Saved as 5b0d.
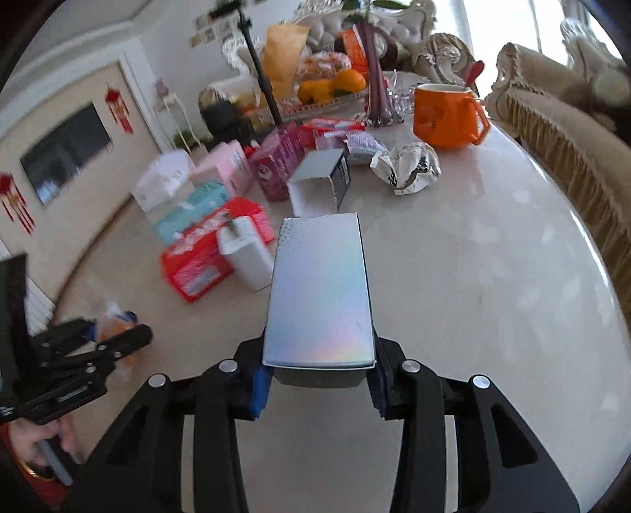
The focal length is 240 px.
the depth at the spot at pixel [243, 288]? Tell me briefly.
Approximately 0.188 meters.

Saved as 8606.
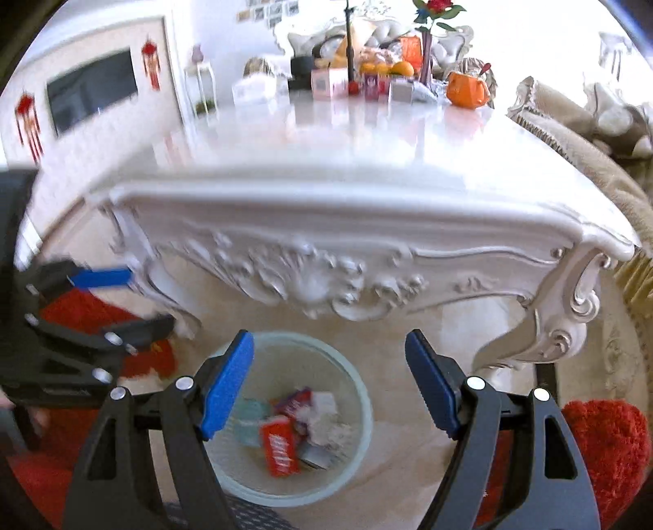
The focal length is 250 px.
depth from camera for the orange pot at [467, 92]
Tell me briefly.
The camera is 0.383 meters from the orange pot at [467, 92].

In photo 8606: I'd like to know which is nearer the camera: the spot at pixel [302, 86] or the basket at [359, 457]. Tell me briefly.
It looks like the basket at [359, 457] is nearer.

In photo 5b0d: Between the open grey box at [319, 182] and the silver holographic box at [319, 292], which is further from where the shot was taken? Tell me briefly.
Looks like the open grey box.

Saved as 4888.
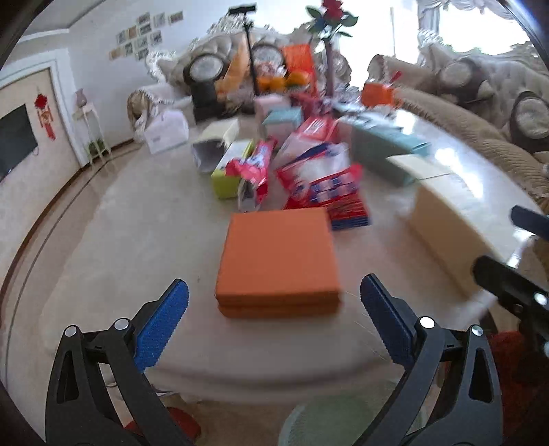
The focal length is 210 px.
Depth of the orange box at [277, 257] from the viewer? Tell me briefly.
Estimated at 0.114 meters.

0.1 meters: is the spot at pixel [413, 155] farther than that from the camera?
Yes.

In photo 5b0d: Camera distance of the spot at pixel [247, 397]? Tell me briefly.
I'd say 0.063 meters.

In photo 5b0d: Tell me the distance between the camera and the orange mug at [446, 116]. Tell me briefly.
The orange mug at [446, 116] sits about 0.219 meters away.

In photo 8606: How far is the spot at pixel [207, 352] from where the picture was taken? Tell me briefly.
0.566 meters from the camera.

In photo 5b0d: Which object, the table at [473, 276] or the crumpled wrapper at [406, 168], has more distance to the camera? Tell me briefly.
My answer is the crumpled wrapper.

